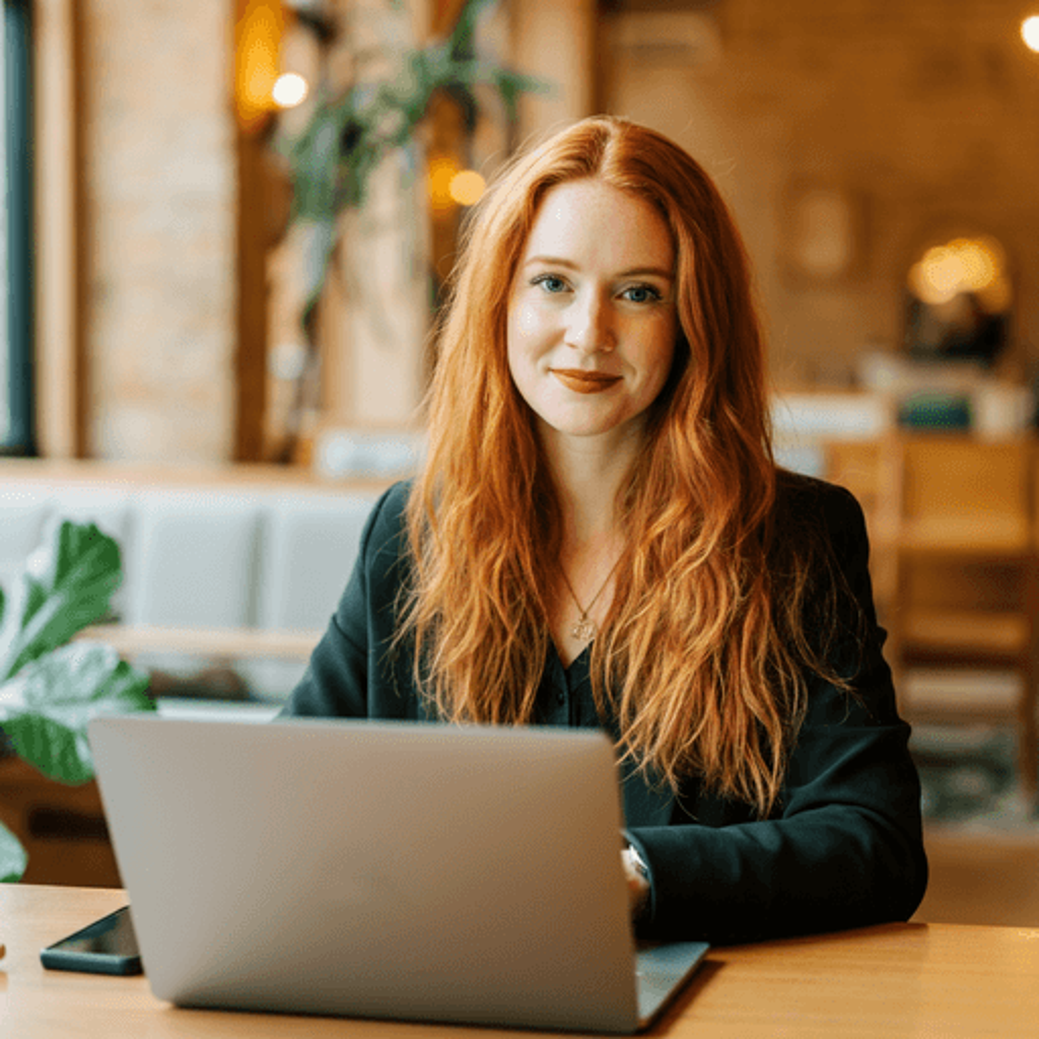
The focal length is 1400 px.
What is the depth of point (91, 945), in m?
0.888
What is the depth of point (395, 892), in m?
0.740
